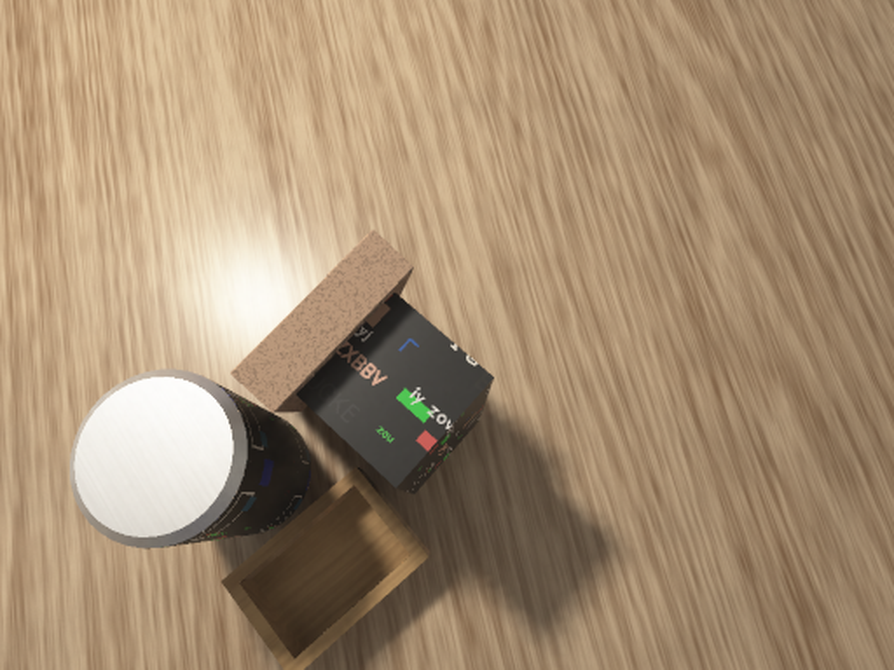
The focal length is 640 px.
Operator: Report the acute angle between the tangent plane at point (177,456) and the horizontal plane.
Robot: around 0 deg
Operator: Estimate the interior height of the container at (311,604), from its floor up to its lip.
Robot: around 2.2 cm
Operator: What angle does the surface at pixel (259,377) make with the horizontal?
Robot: around 12 deg
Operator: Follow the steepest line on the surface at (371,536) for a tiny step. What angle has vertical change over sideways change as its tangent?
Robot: around 0 deg
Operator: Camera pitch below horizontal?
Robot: around 75 deg
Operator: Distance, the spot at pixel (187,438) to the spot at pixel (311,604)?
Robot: around 13.9 cm
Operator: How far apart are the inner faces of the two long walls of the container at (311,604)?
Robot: around 4.5 cm
